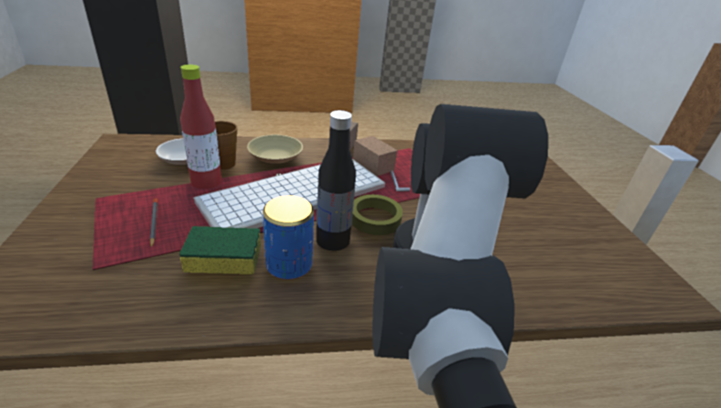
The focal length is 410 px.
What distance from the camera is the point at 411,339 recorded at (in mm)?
350

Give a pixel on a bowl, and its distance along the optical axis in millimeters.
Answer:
(274, 148), 967 millimeters

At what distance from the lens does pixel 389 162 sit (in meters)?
0.906

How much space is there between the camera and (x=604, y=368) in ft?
5.006

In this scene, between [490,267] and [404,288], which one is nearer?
[404,288]

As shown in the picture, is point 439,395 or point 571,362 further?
point 571,362

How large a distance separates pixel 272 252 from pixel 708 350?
191.1 centimetres

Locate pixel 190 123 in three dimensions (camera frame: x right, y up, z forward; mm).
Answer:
(-306, 144, 724)

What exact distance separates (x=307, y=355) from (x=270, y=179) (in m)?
0.866

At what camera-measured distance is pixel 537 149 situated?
43.8 cm

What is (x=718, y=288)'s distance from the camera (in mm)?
1962

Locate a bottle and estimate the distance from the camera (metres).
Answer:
(199, 133), 0.735 metres

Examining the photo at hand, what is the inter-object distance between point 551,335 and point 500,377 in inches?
12.71

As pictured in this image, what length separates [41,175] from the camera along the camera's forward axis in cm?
224.4

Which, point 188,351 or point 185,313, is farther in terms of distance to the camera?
point 185,313

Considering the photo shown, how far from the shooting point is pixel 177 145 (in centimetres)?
91.7

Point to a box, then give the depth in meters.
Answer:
(374,155), 0.885 meters

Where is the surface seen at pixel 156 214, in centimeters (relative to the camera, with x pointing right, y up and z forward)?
(-36.2, -1.8, 71.0)

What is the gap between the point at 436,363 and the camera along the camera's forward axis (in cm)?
32.5

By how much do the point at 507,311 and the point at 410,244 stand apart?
31.7 centimetres
